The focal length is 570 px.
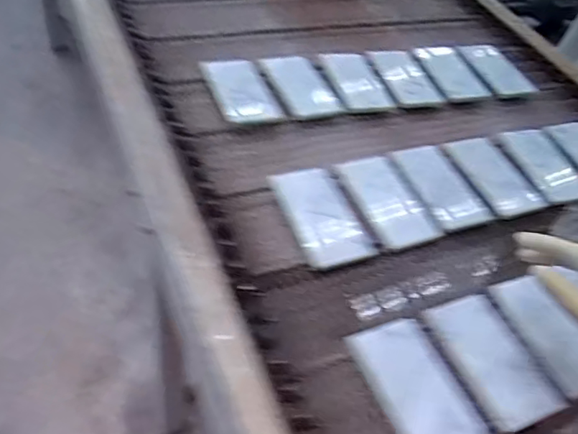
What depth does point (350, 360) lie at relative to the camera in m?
0.633

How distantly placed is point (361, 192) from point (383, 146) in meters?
0.136

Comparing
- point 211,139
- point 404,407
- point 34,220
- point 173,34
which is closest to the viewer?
point 404,407

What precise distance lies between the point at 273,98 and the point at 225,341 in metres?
0.498

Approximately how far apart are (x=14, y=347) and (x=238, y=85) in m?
0.944

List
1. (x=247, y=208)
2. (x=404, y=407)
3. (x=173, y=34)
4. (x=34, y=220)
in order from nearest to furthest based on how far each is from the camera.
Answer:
1. (x=404, y=407)
2. (x=247, y=208)
3. (x=173, y=34)
4. (x=34, y=220)

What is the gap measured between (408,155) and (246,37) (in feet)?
1.633

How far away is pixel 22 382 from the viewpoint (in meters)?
1.383

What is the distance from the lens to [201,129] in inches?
34.55

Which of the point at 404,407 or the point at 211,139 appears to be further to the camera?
the point at 211,139

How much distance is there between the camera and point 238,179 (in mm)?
805

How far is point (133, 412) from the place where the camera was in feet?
4.438

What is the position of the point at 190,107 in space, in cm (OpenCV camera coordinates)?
(-15.9, -17.7, 92.6)

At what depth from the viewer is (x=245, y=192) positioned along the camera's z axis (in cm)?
78.6

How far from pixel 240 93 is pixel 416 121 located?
32.5 cm

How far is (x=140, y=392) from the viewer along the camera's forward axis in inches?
54.18

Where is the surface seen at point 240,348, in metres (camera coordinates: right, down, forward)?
(-0.051, 0.139, 0.603)

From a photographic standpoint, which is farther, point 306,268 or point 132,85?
point 132,85

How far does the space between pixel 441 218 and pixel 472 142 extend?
22.9 cm

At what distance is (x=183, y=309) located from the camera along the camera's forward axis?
0.630m

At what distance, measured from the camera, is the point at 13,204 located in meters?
1.772

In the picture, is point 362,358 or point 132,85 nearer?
point 362,358

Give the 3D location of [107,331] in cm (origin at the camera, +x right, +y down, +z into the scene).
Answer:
(-47.9, 30.3, 152.5)
